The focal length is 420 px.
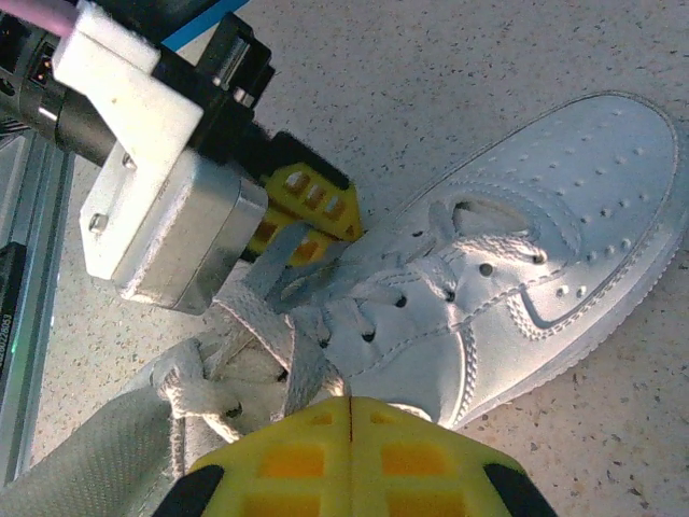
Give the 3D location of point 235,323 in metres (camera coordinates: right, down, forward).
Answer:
(-0.028, 0.015, 0.105)

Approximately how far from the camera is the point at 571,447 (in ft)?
0.501

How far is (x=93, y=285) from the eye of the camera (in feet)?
1.043

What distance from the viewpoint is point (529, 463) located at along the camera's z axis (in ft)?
0.512

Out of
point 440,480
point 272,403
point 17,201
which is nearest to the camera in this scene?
point 440,480

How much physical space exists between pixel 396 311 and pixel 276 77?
27.4 centimetres

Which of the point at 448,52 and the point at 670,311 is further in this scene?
the point at 448,52

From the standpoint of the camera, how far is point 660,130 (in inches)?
5.56

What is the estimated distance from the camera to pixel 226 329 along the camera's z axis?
0.107 metres

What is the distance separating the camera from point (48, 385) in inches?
11.46

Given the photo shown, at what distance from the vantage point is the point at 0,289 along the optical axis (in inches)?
13.73

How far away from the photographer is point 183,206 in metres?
0.100

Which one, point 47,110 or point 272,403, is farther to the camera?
point 47,110

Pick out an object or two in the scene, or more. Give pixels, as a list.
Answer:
- flat lace [296, 361]

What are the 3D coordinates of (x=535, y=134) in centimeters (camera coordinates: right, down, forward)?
(7.0, -4.7, 15.4)

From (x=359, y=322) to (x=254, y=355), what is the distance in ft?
0.095

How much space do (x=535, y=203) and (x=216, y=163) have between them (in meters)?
0.093

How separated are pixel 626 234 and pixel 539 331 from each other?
0.041 metres
